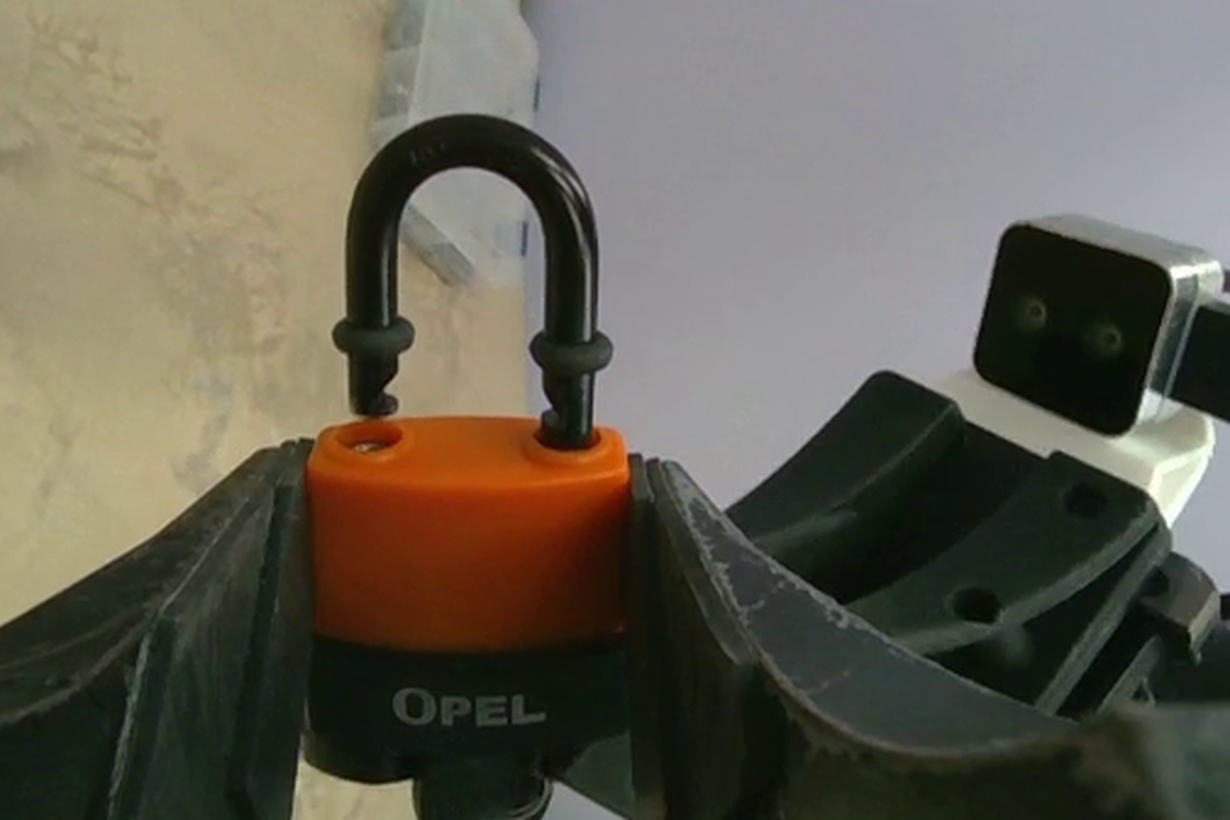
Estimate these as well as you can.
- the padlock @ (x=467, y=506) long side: 8.2 centimeters.
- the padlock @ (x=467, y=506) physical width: 4.0 centimeters.
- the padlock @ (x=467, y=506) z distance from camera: 12.7 centimeters.
